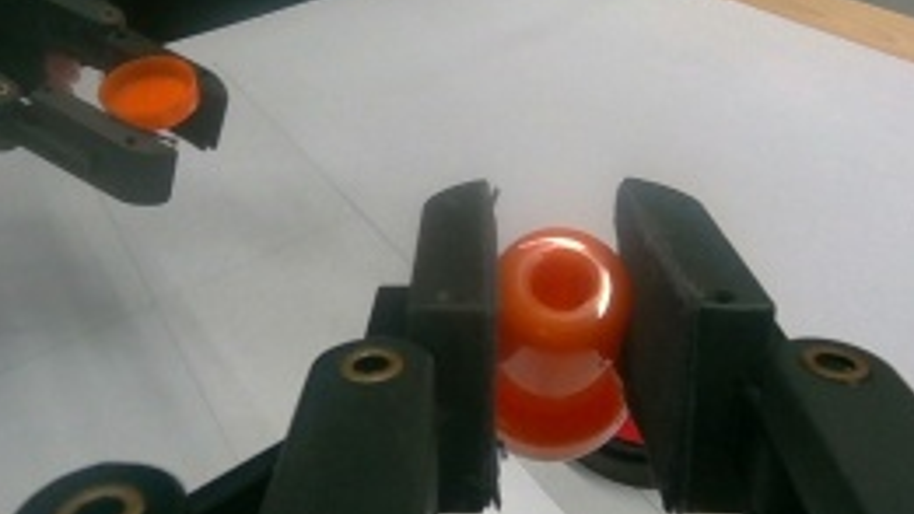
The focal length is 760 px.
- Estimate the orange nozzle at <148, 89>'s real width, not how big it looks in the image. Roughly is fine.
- 3 cm
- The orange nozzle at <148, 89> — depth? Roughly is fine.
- 22 cm
